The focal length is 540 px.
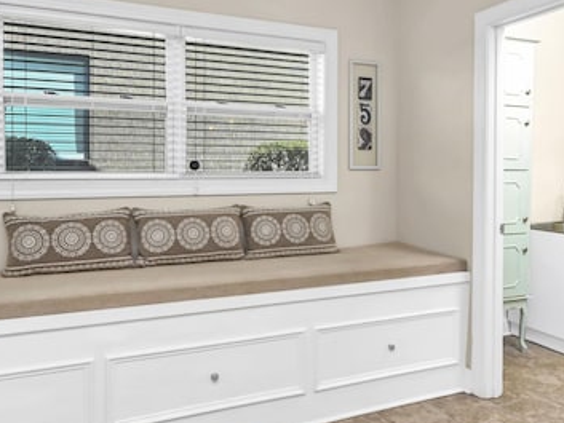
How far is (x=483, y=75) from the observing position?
112 inches

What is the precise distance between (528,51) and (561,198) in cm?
132

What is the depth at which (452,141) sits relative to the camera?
123 inches

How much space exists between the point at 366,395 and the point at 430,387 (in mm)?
425

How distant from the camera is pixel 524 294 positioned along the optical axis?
3.65 metres

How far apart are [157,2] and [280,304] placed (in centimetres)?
182

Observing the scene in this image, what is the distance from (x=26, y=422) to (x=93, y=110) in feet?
5.26

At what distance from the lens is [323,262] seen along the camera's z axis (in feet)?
9.86

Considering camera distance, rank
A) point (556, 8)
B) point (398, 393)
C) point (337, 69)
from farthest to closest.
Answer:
point (337, 69)
point (398, 393)
point (556, 8)

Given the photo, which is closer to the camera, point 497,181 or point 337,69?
point 497,181

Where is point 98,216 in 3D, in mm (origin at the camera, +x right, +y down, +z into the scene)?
(-961, 23, 2887)

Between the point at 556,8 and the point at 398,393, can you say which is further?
the point at 398,393

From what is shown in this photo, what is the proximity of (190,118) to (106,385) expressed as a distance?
158cm

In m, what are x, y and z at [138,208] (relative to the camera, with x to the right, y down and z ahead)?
(-0.80, -0.02, 3.06)

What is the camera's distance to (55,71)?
292cm

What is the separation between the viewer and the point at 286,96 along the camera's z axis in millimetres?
3447

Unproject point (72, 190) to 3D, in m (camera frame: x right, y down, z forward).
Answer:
(-1.11, -0.11, 2.94)

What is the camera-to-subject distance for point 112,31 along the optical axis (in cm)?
300

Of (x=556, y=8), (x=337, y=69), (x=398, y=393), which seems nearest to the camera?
(x=556, y=8)

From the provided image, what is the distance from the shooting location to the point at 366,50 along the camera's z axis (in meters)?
3.58

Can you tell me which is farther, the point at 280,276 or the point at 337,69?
the point at 337,69

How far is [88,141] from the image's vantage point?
118 inches

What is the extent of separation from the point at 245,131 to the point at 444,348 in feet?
5.78
